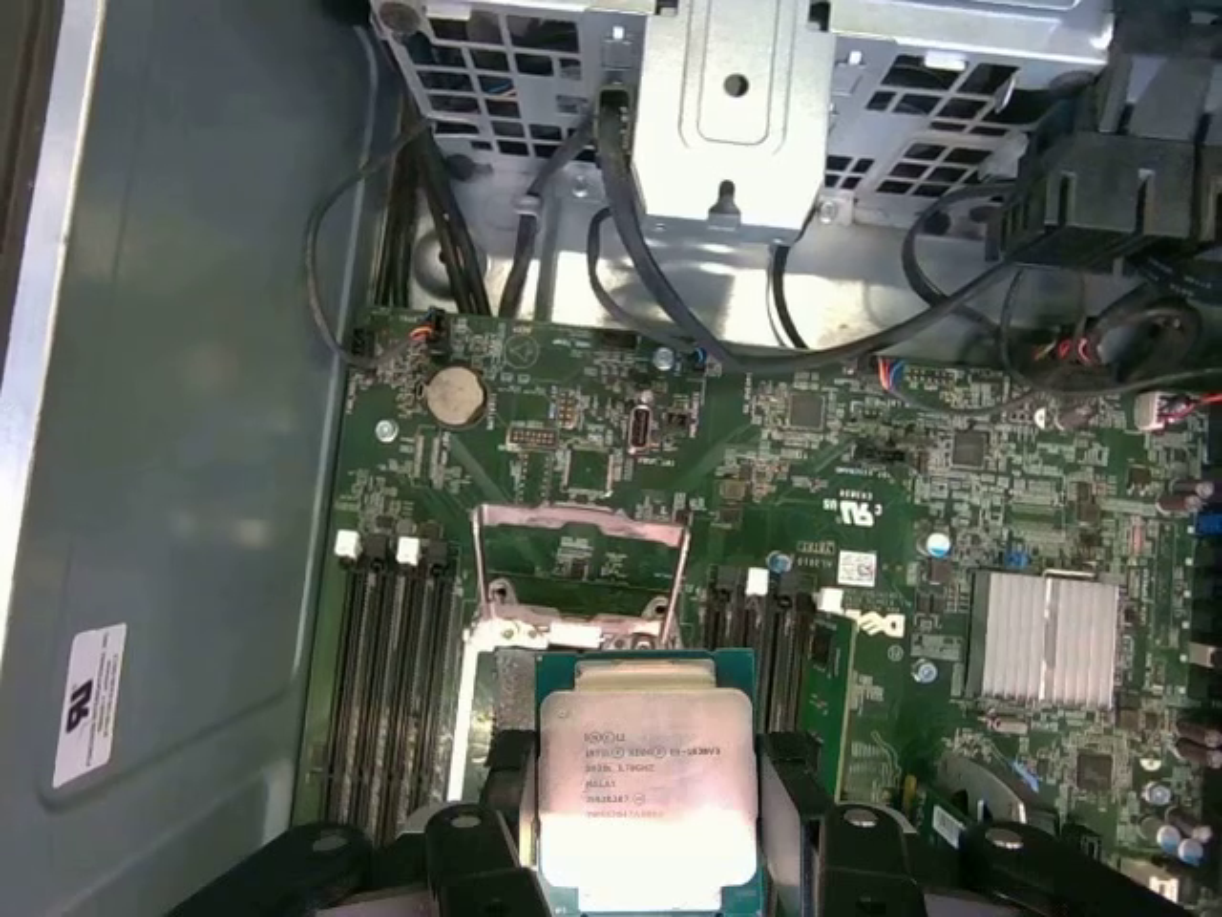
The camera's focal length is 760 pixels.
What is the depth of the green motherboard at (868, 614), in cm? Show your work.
Actual size ≈ 29.8 cm
Opposite edges: (326, 568), (1184, 642)
Size in the image = sqrt((1184 - 326)^2 + (642 - 568)^2) = 861 px
Depth = focal length * actual size / size in the image = 760 * 29.8 / 861 = 26.3 cm
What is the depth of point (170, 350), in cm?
16.5
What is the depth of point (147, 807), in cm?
17.8
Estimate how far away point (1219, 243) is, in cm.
19.9
